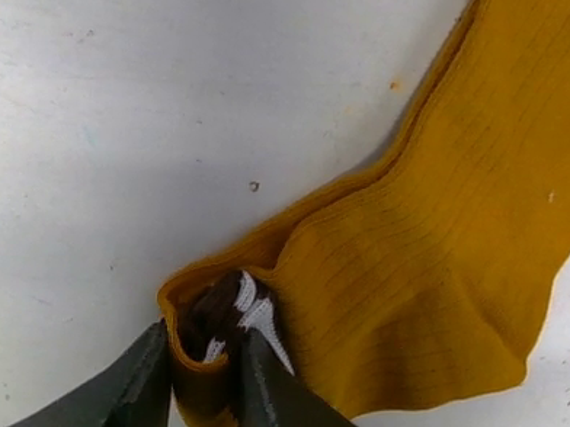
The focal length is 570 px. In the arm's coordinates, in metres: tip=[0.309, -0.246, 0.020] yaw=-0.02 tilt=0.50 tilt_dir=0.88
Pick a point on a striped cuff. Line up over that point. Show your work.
Striped cuff: at (234, 308)
Where the gripper would land: (206, 338)
Offset right in the picture ≈ 0.008 m
Offset up in the picture ≈ 0.008 m
Picture right, in the arm's axes = (cos(yaw), sin(yaw)) = (cos(-0.02), sin(-0.02)) = (1.000, -0.020)
Picture up, in the arm's axes = (-sin(yaw), cos(yaw)) = (0.020, 1.000)
Move = offset right · picture right + offset up · picture up = 0.008 · (1.000, -0.020) + 0.008 · (0.020, 1.000) = (0.008, 0.008) m
Goal = tip + move = (0.309, -0.246) + (0.008, 0.008) = (0.317, -0.238) m
Distance to move = √(0.008² + 0.008²) = 0.011 m
Lined up already (within 0.02 m)? 0.011 < 0.02, so yes
